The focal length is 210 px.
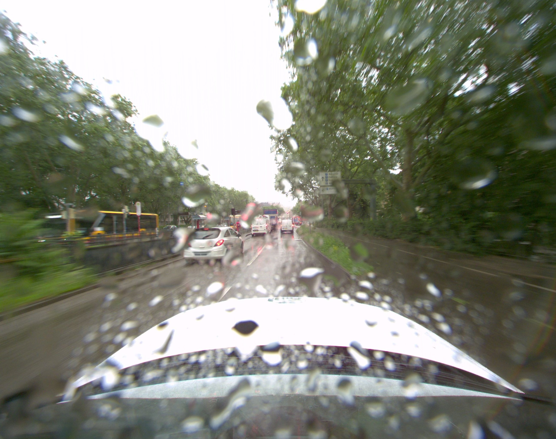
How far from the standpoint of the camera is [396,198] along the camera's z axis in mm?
10969

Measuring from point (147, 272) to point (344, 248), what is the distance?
26.0 feet

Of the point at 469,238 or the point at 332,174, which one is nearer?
the point at 469,238

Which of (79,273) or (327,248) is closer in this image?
(79,273)

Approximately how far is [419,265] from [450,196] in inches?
196

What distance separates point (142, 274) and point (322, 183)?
14.1 m

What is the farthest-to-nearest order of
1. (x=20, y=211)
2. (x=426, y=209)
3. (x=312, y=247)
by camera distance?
1. (x=20, y=211)
2. (x=312, y=247)
3. (x=426, y=209)

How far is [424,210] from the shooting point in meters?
10.1

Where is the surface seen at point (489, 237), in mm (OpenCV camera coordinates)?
(7242, 653, 7254)

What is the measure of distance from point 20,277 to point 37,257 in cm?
54

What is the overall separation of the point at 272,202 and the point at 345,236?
76.3 feet

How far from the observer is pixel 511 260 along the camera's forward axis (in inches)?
248

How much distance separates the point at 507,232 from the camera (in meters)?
6.42

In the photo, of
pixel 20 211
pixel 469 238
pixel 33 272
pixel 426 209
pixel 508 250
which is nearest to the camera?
pixel 33 272

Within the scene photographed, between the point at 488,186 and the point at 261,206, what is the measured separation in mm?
34170

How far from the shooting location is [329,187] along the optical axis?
1754 centimetres

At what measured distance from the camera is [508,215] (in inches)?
256

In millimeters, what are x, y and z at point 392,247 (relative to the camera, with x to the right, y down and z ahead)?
(5468, 1401, 10242)

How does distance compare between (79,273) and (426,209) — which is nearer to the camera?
(79,273)

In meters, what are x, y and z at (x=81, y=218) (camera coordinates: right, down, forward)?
(-17.75, -0.01, 18.43)

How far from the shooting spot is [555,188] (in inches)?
237

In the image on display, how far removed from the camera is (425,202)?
9.75 metres

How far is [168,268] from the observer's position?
25.5ft
